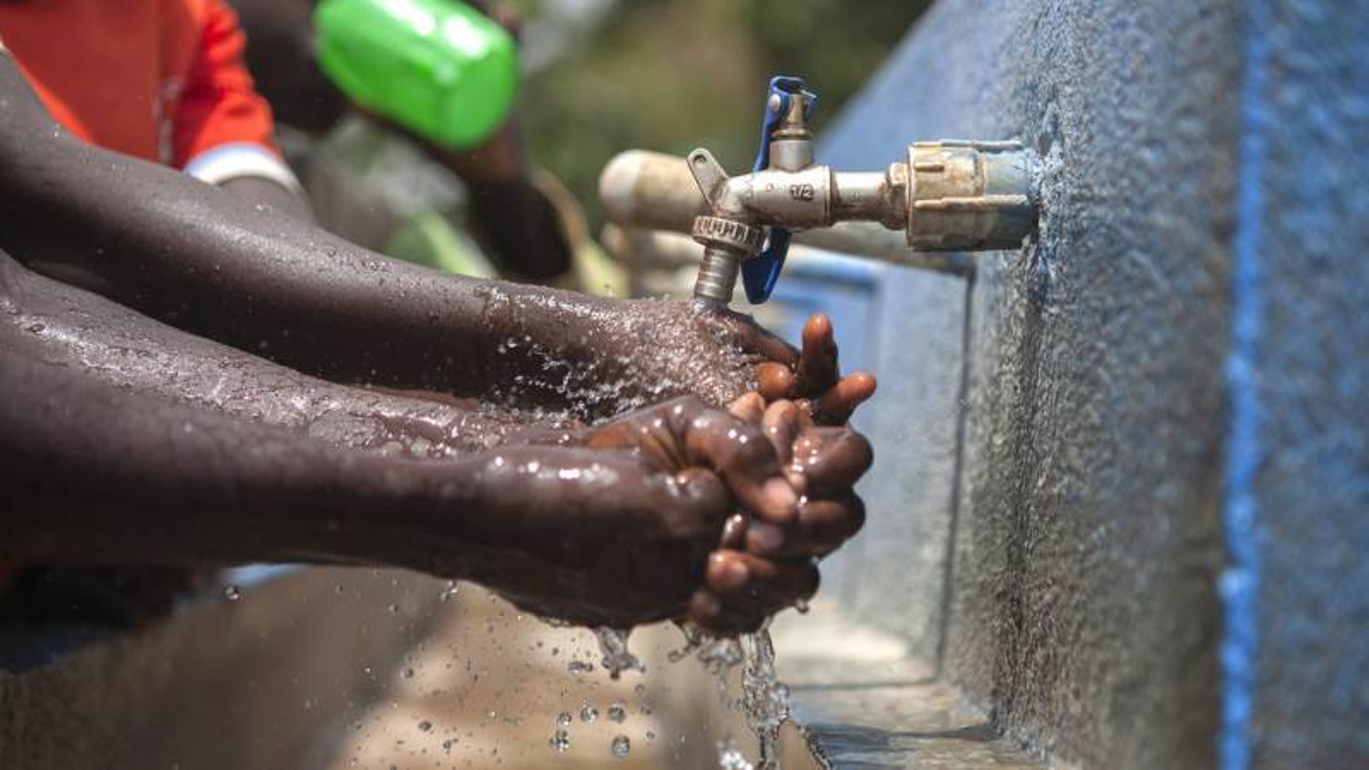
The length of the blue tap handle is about 0.08 m.
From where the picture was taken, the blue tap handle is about 0.81 m away.
